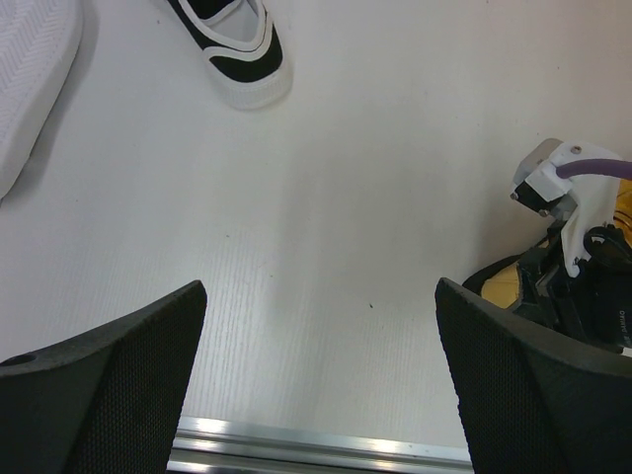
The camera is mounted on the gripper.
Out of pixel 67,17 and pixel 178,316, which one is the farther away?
Pixel 67,17 is more distant.
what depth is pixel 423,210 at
About 411 millimetres from the camera.
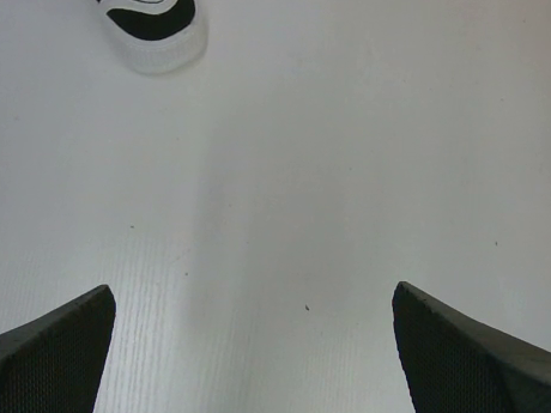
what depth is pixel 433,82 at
About 449 millimetres from the camera.
